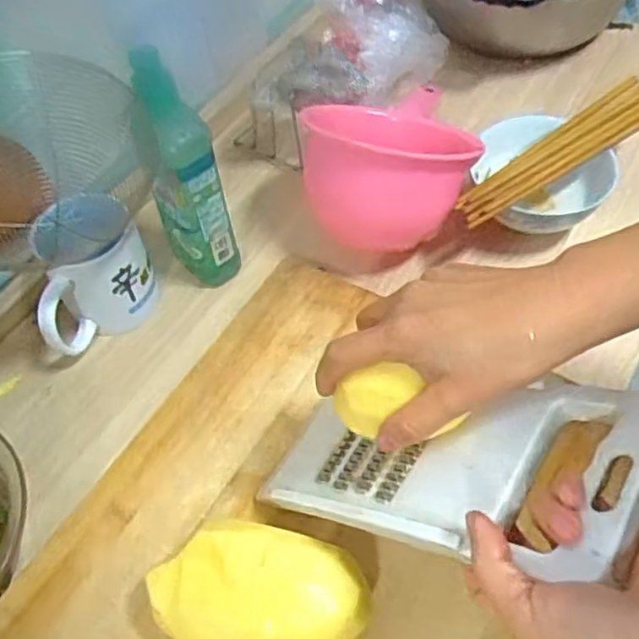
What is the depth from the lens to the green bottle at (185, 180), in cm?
53.7
